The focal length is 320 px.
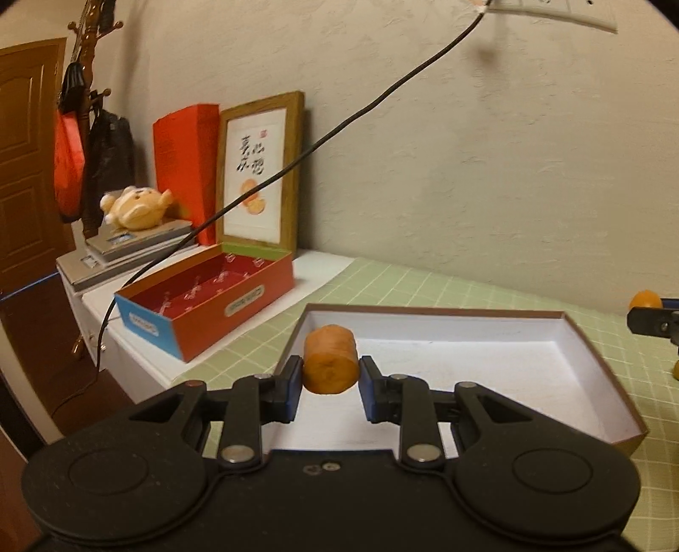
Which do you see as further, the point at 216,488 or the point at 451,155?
the point at 451,155

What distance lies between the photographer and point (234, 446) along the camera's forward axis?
0.062 metres

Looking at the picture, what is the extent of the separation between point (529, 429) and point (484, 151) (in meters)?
0.503

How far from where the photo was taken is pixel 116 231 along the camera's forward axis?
723mm

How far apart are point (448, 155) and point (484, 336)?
1.022 feet

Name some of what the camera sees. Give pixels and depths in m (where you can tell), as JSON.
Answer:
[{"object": "shallow white-lined box", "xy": [569, 340], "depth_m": 0.302}, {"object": "orange carrot chunk", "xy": [331, 359], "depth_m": 0.144}, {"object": "open red box", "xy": [204, 306], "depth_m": 0.354}, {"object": "hanging black cable", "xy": [340, 128]}, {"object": "plush toy", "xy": [136, 208], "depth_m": 0.669}]

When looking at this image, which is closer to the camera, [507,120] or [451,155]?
[507,120]

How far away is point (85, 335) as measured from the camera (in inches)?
25.41

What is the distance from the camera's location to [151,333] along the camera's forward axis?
1.174 feet

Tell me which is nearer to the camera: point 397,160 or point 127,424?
point 127,424

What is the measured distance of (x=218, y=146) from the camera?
697 millimetres

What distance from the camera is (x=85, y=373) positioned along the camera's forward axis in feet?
3.023

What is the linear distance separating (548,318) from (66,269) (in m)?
0.984

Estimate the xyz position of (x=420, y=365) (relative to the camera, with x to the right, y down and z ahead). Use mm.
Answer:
(94, 84, 328)

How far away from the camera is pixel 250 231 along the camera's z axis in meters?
0.689

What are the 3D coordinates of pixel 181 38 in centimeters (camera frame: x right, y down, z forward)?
(-48.7, -80.0, 68.6)

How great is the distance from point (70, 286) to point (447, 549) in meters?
0.786

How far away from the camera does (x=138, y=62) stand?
2.783ft
